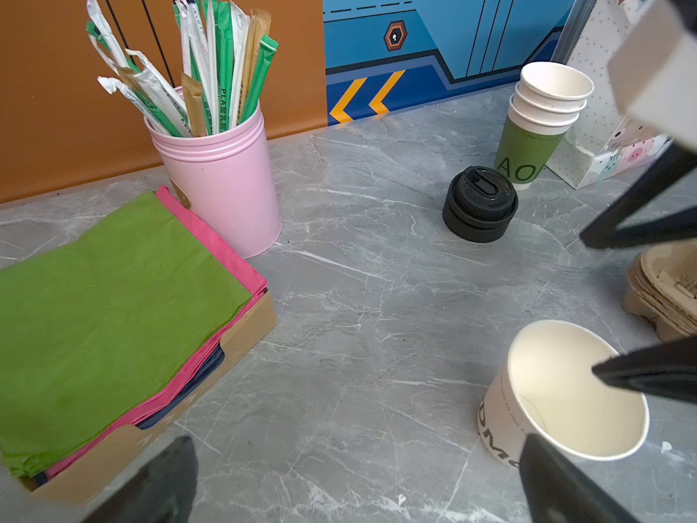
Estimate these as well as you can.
(1) Farther one, the white paper cup @ column 547, row 396 or the cardboard tray?
Solution: The white paper cup.
(2) Not the length, the width: how wide is the black sip lid?
Solution: 8.7 centimeters.
(3) What is the direct line distance between the green napkin @ column 84, row 324 and the black sip lid @ column 481, row 203?
Solution: 43.7 centimeters.
